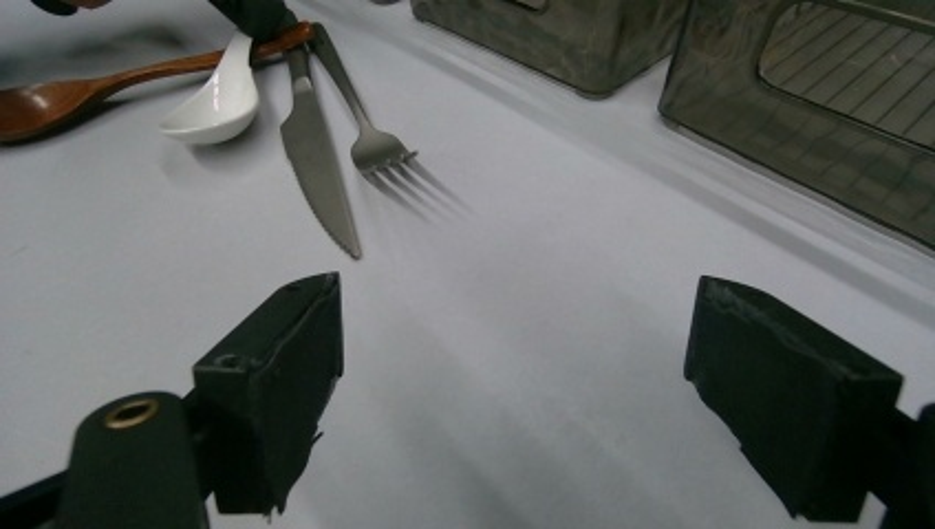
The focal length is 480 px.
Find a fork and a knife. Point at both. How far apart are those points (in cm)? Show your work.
Fork: pixel (380, 153), depth ≈ 21.1 cm
Knife: pixel (303, 128), depth ≈ 22.7 cm
Gap across the image ≈ 4.2 cm
Depth gap = 22.7 − 21.1 = 1.6 cm
Straight-line distance = √(gap across the image² + depth gap²) = √(4.2² + 1.6²) = 4.5 cm
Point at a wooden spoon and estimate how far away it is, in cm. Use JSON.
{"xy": [40, 106], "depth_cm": 23.9}
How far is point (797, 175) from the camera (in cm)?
17.9
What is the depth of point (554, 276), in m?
0.164
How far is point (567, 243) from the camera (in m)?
0.173
